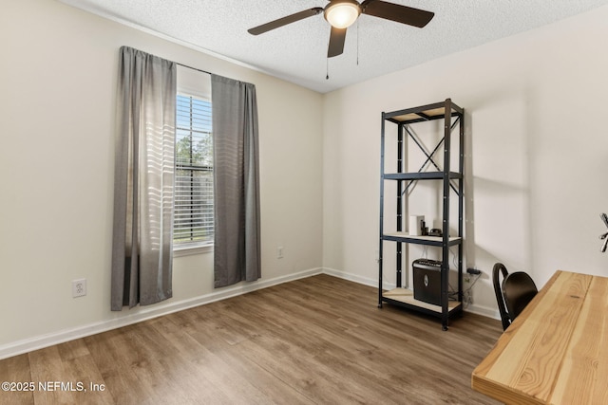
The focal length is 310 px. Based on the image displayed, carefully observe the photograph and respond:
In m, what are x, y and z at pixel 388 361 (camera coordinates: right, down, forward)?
(0.58, 1.09, 2.09)

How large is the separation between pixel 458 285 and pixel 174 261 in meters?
2.80

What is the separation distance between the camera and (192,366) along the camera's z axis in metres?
2.04

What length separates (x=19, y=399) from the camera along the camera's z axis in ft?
5.57

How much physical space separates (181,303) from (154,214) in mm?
942

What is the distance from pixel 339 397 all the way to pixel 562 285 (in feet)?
4.33

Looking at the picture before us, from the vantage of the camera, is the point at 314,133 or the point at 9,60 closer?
the point at 9,60

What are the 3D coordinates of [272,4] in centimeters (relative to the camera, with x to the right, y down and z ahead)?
(-24, -150, 230)

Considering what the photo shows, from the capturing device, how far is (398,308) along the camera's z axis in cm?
306

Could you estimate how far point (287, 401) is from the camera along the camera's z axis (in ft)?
5.56

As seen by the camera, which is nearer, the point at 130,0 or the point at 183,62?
the point at 130,0

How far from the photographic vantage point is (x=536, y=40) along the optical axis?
261cm

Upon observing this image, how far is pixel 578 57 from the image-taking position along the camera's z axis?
7.97 feet

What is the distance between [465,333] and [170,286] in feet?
8.65

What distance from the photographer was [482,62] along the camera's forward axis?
2.91 meters

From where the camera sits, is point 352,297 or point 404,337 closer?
point 404,337

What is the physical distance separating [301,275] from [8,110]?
3.30 meters

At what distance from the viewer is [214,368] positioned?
202cm

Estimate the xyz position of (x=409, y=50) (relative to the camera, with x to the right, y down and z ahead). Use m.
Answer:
(1.06, -1.51, 3.04)

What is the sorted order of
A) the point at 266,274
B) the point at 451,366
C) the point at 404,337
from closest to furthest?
the point at 451,366 < the point at 404,337 < the point at 266,274

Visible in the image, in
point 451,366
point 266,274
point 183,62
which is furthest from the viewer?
point 266,274

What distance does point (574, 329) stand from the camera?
1.04 m

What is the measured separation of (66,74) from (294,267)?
10.1 ft
